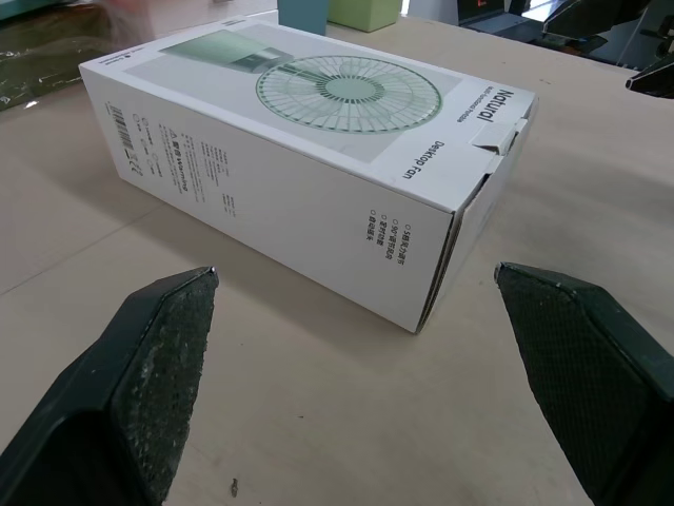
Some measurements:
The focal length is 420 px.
- depth reading for the point at (x=205, y=455): 16.9 cm.
- depth margin the box at pixel (x=316, y=158) over the point at (x=617, y=314): 12.4 cm.
- the point at (x=133, y=52) distance from lens: 27.3 cm.
